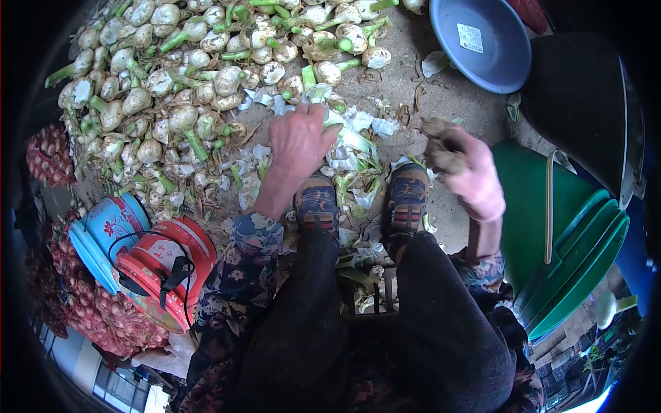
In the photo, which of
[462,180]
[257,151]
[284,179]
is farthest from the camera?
[257,151]

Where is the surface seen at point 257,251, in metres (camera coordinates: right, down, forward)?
(-0.101, 0.047, 0.260)

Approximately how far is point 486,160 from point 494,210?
0.059m

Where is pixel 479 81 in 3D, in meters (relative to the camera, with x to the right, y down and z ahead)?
(0.240, -0.223, 0.237)

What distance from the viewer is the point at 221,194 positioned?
450mm

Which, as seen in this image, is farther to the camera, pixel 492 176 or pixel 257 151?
pixel 257 151

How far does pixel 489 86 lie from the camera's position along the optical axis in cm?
23.5

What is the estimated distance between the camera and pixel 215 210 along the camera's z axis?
0.470 m

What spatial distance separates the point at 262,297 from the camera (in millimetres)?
256

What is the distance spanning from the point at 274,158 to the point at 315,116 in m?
0.075

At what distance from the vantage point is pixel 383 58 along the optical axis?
265 mm

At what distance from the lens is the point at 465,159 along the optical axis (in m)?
0.182

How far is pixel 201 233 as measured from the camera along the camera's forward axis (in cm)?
48.9

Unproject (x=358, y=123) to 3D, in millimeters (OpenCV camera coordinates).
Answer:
(41, -162, 349)

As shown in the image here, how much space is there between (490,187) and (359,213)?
316 mm

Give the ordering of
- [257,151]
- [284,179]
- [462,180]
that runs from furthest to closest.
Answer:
[257,151]
[284,179]
[462,180]

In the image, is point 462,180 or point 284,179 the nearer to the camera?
point 462,180

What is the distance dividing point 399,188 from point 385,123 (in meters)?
0.132

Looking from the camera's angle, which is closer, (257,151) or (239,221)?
(239,221)

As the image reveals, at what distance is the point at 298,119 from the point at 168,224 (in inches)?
17.52

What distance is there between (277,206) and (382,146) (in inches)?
9.76

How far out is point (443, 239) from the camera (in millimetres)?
523

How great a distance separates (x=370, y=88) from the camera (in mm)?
330
